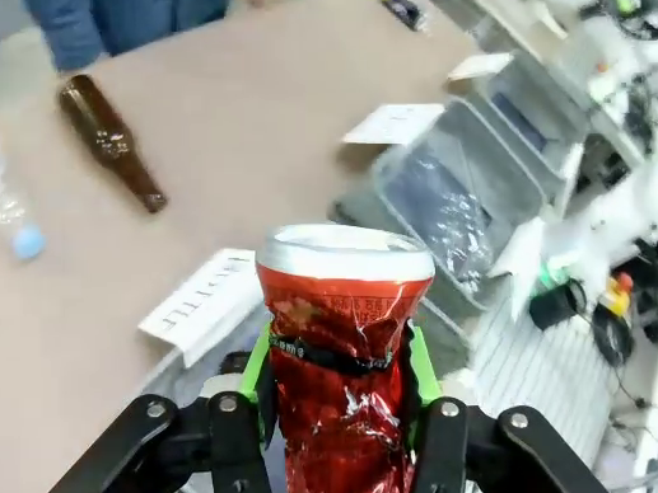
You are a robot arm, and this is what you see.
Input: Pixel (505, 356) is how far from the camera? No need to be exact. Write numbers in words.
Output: eighty centimetres
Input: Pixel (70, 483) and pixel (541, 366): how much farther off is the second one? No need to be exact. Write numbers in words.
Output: seventy-six centimetres
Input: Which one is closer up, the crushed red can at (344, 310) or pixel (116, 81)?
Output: the crushed red can at (344, 310)
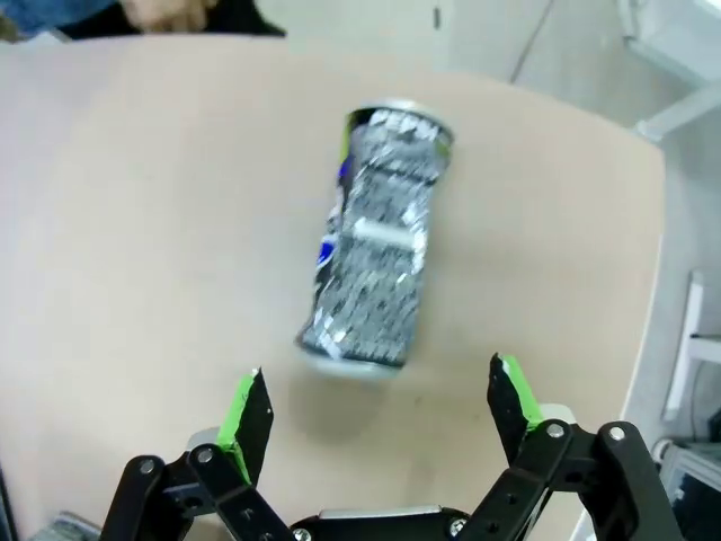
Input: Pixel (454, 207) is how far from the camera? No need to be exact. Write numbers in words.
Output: twenty-one centimetres
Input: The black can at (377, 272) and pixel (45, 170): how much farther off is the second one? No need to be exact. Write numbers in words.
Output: five centimetres
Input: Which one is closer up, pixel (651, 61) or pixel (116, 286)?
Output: pixel (116, 286)
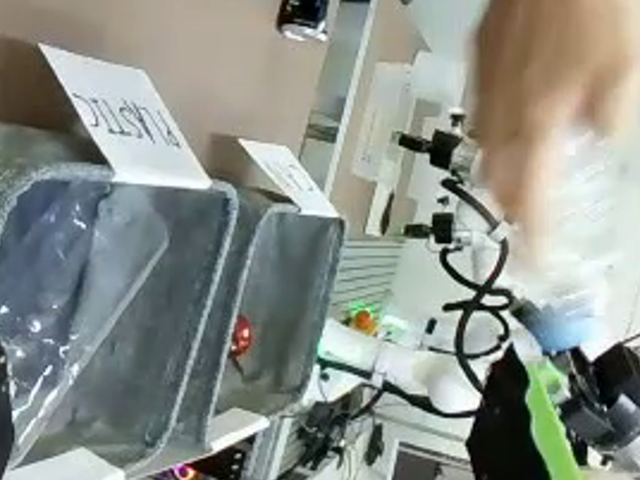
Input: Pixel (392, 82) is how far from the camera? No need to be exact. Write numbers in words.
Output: two hundred seventeen centimetres
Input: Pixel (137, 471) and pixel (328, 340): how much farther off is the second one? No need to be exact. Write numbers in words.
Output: one hundred forty-seven centimetres
